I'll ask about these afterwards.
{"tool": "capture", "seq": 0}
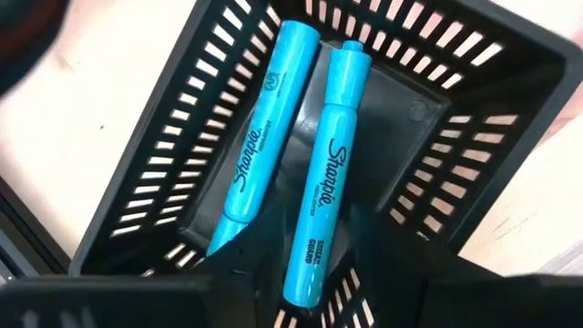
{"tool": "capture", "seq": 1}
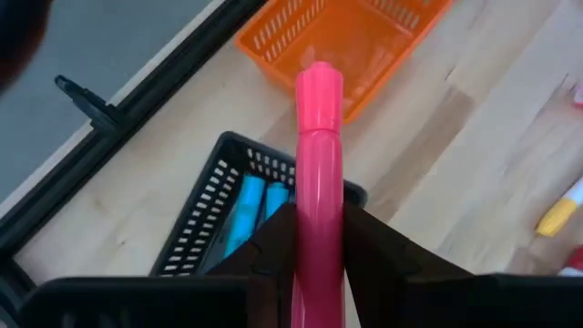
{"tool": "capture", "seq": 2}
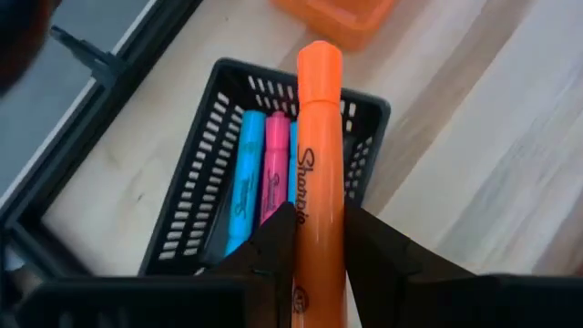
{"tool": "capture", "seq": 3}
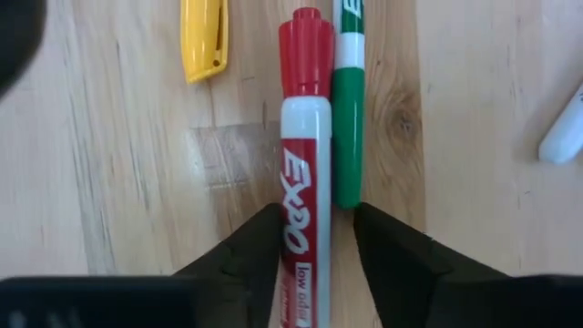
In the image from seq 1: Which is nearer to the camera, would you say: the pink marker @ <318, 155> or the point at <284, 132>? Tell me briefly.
The pink marker @ <318, 155>.
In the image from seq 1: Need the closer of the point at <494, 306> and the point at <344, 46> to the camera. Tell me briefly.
The point at <494, 306> is closer.
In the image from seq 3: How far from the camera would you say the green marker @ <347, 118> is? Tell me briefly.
Around 9.3 centimeters.
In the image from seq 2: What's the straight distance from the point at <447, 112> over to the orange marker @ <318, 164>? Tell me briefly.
Somewhere around 16.1 centimeters.
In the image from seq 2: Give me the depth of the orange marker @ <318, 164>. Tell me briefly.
The orange marker @ <318, 164> sits about 9.5 centimeters away.
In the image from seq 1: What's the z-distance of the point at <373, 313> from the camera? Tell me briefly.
Around 7.3 centimeters.
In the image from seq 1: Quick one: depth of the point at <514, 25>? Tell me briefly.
The point at <514, 25> sits about 28.5 centimeters away.
